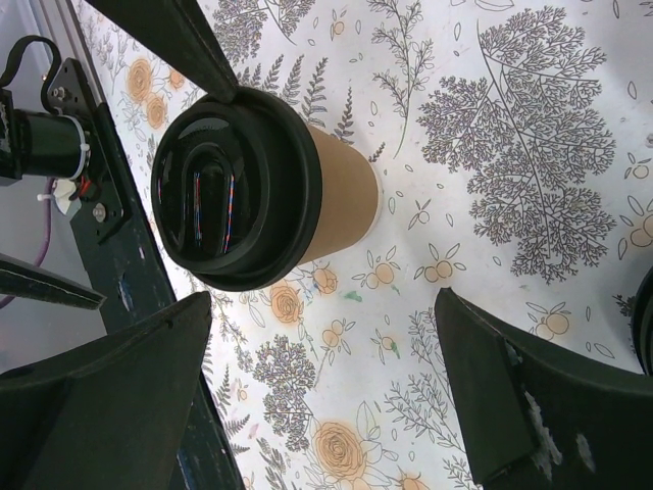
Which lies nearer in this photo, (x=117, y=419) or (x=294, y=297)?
(x=117, y=419)

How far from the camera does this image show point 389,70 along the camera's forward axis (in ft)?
0.767

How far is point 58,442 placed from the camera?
0.214ft

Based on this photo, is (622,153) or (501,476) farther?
(622,153)

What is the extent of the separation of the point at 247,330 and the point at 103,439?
0.774ft

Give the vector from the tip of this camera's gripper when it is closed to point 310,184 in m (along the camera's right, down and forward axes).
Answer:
(-0.005, -0.044, 0.004)

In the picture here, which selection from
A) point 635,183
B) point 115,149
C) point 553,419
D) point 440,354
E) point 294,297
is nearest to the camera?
point 553,419

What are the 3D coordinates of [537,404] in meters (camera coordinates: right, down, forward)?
(0.041, 0.031, 0.078)

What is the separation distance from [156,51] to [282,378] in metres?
0.226

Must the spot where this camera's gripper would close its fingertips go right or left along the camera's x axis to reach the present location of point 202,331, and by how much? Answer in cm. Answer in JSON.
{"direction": "left", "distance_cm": 4.2}

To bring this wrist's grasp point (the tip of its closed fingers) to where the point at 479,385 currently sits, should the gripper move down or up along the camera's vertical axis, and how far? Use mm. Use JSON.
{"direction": "down", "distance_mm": 18}

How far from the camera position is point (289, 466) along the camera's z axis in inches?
11.72

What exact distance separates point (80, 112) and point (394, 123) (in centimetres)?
36.4

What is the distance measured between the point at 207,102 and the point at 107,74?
31.4 centimetres

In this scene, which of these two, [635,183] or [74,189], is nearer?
[635,183]

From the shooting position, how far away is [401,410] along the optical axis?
0.800 ft

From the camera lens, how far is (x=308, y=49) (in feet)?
0.866

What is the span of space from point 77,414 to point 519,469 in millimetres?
89

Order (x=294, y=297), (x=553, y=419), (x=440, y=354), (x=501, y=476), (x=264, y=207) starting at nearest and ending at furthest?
1. (x=553, y=419)
2. (x=501, y=476)
3. (x=264, y=207)
4. (x=440, y=354)
5. (x=294, y=297)

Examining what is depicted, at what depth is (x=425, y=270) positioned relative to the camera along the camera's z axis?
23.0cm

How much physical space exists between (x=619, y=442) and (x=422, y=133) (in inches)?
7.60

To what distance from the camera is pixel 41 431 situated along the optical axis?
0.061 m

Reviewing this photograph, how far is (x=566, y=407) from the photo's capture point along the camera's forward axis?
68mm

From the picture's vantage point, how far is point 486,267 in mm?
211

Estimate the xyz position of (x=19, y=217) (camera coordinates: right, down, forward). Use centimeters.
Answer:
(-41.8, -4.3, 54.0)

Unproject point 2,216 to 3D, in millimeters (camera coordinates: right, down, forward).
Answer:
(-470, -47, 574)

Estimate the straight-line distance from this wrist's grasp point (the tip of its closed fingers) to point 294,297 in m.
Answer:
0.137
